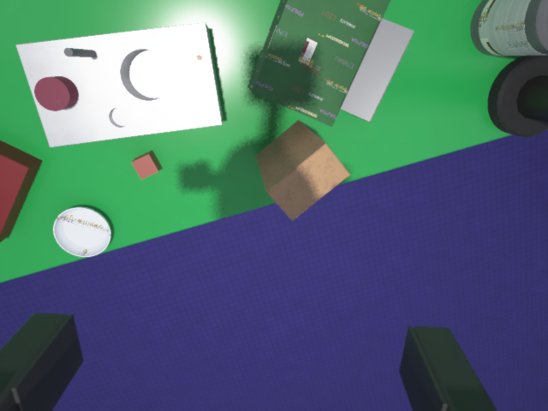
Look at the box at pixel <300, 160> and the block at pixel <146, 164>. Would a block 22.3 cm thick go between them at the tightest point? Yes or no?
No
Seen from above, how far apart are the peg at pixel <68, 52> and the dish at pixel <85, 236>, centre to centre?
About 19.5 cm
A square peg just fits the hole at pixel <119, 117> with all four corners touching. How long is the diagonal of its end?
About 1.8 cm
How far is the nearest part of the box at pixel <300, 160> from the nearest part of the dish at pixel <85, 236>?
About 18.3 cm
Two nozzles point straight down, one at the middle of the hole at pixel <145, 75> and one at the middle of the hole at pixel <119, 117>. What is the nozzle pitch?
About 4.6 cm
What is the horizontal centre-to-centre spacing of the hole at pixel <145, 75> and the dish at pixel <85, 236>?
About 19.5 cm
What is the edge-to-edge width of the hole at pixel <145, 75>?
About 4.5 cm
